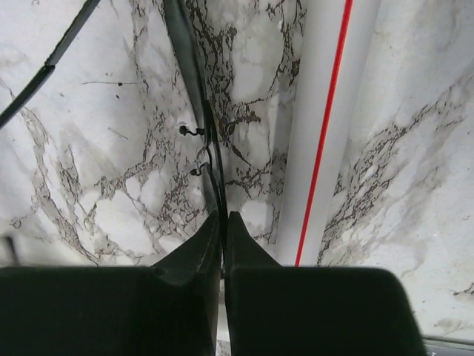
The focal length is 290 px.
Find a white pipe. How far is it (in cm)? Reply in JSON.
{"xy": [324, 12], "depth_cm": 9.8}
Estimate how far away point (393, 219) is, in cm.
17.0
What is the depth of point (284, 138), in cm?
15.3
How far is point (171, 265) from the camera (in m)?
0.081
